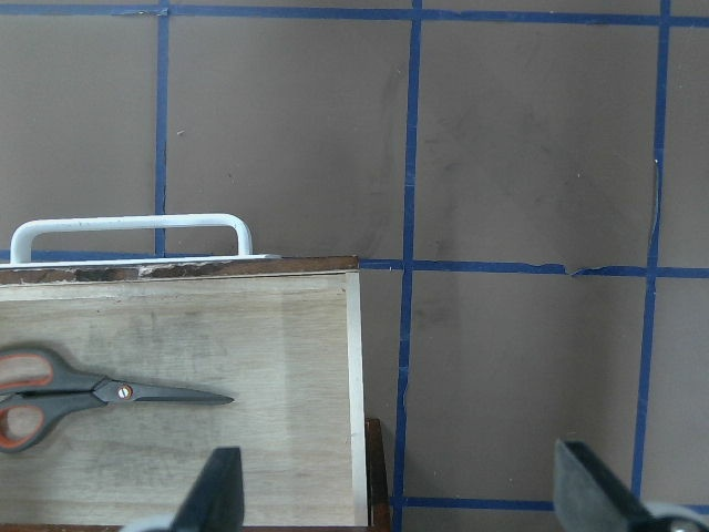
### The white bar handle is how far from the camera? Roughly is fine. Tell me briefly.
Depth: 0.36m.

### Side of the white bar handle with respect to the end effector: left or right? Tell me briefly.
My answer: left.

